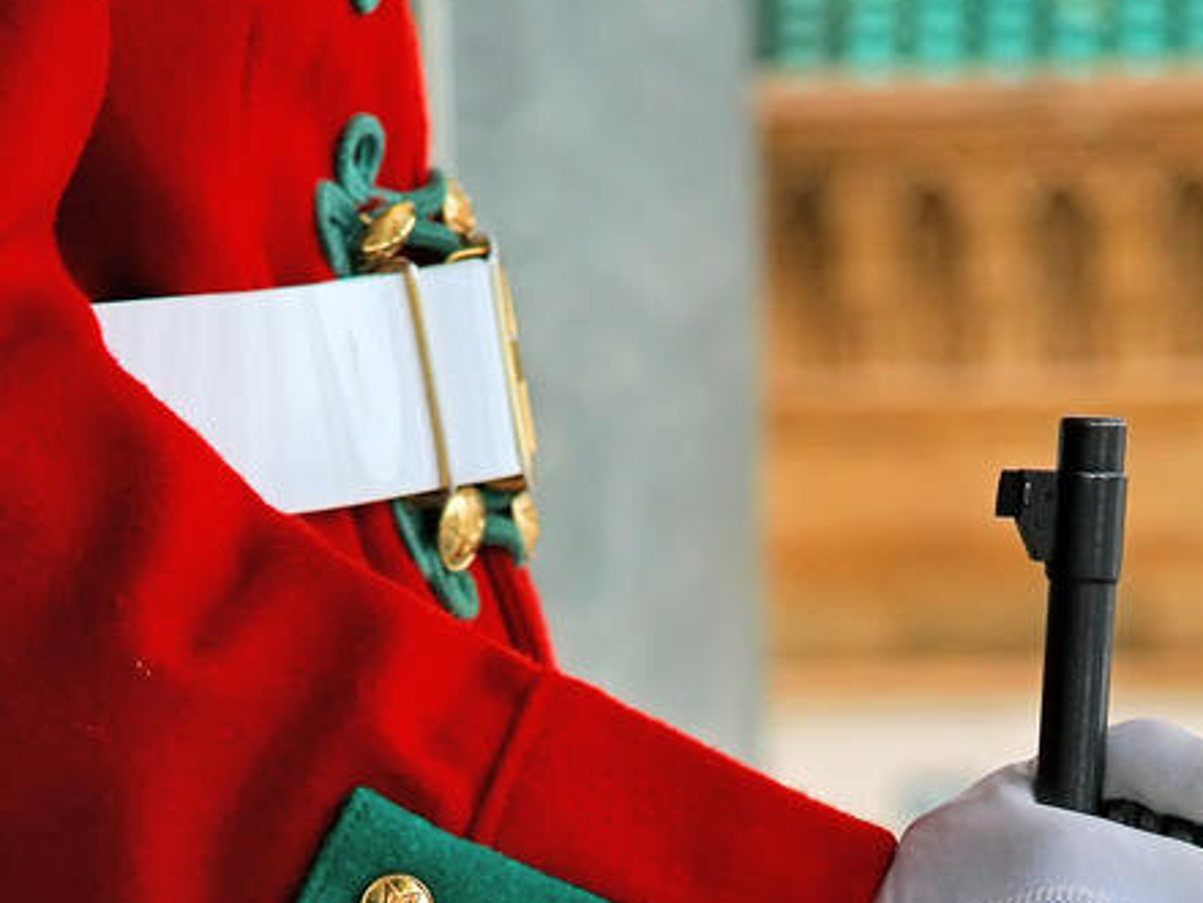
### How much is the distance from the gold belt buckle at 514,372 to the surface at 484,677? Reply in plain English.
The distance from the gold belt buckle at 514,372 to the surface at 484,677 is 0.167 m.

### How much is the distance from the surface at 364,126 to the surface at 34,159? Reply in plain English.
The distance from the surface at 364,126 to the surface at 34,159 is 0.132 m.

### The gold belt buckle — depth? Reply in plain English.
The gold belt buckle has a depth from the camera of 1.043 m.

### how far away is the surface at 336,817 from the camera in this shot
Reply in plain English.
The distance from the camera to the surface at 336,817 is 0.884 m.

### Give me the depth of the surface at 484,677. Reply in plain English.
The depth of the surface at 484,677 is 0.899 m.

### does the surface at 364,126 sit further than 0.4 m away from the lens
Yes

